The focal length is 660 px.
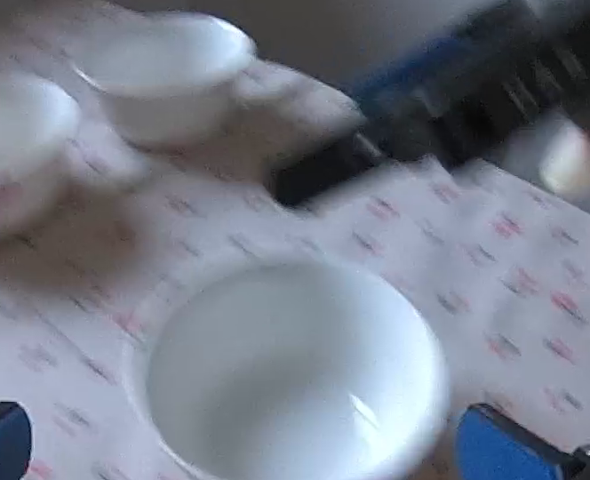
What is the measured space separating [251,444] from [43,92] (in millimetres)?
241

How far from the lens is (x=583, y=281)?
34.0 cm

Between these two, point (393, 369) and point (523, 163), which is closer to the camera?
point (393, 369)

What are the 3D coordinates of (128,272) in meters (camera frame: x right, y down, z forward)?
(-0.086, 0.017, 0.333)

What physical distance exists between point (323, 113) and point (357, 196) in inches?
3.64

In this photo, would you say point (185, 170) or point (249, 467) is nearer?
point (249, 467)

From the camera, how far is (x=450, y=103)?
15.5 centimetres

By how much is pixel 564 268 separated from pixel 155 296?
22.1 cm

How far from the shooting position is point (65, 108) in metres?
0.352

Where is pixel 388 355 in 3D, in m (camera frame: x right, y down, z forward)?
(0.038, 0.045, 0.259)

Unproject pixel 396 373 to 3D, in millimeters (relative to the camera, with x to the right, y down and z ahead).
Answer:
(40, 52, 254)

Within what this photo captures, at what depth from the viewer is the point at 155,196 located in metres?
0.379

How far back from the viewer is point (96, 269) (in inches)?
13.11

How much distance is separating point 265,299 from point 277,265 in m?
0.015

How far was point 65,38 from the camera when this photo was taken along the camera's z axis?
539 mm

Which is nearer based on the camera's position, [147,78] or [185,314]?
[185,314]

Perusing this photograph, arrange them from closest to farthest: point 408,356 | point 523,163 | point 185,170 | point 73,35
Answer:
point 408,356, point 185,170, point 73,35, point 523,163

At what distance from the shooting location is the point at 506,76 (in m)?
0.150

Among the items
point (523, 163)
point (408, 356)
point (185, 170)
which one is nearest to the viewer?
point (408, 356)

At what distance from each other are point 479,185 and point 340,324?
176 millimetres

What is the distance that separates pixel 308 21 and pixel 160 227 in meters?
0.653

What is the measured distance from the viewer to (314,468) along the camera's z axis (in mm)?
253

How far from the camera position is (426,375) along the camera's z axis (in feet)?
0.786
